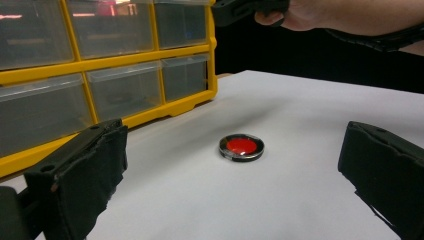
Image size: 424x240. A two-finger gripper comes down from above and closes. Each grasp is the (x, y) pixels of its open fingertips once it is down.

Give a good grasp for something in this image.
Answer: [[211, 147], [272, 150]]

